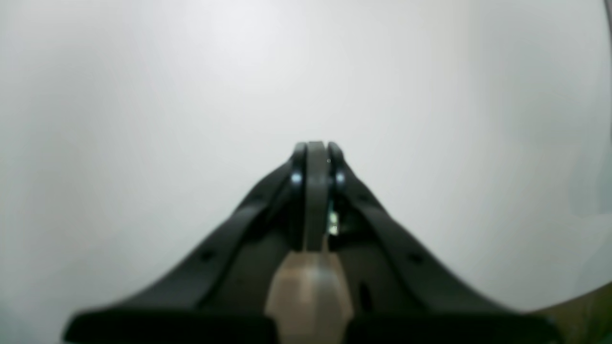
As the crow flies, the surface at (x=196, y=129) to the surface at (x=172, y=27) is five centimetres.
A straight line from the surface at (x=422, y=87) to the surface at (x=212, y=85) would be eleven centimetres long.
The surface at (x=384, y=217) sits eight centimetres from the camera.
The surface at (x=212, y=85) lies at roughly twelve centimetres from the camera.
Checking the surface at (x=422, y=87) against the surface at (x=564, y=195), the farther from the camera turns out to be the surface at (x=564, y=195).
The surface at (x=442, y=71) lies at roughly thirteen centimetres from the camera.
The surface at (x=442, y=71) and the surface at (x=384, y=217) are ten centimetres apart.
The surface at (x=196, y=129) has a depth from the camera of thirteen centimetres.
